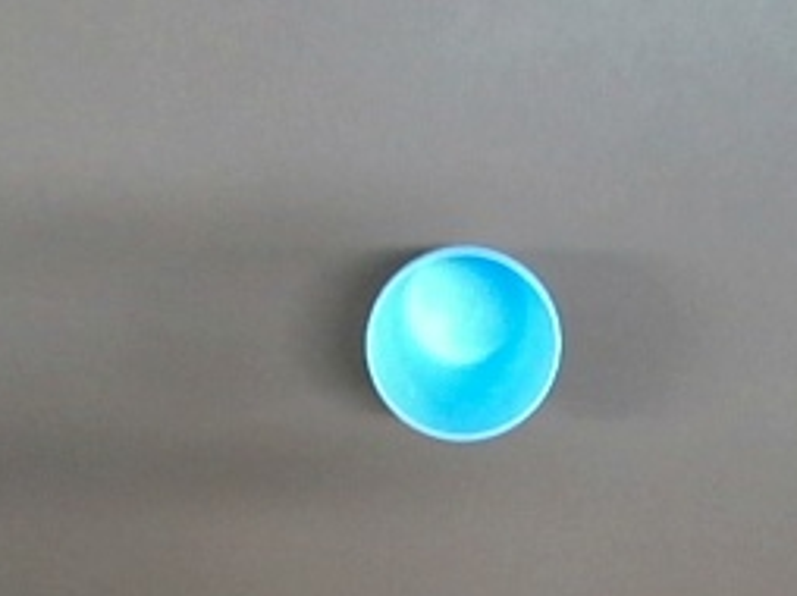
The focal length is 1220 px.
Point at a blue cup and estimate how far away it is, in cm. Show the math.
Location: (462, 346)
Endpoints: (365, 345), (560, 345)
Size in the image = 560 − 365 = 195 px
True size ≈ 8.5 cm
Depth = focal length × true size / size in the image = 1220 × 8.5 / 195 = 53.2 cm
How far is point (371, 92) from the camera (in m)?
0.53
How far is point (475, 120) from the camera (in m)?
0.53
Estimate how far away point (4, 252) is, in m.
0.55
